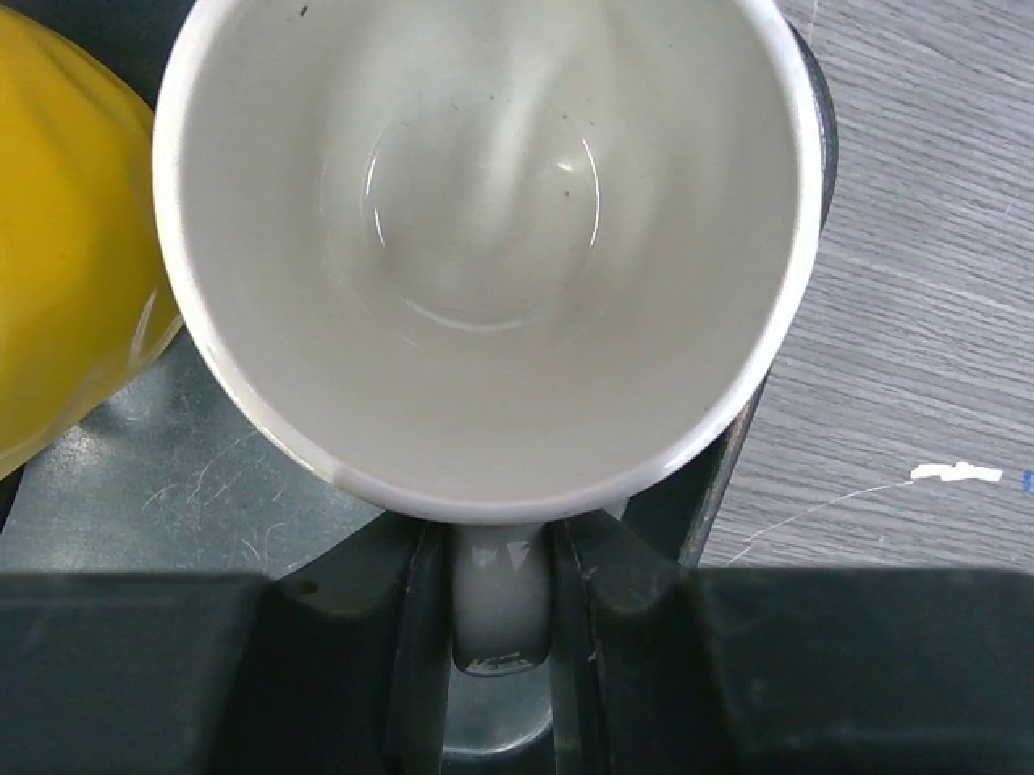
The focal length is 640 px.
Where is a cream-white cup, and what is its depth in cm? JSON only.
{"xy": [490, 242], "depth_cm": 14.9}
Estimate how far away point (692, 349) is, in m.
0.098
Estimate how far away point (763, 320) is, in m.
0.085
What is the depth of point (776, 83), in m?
0.081
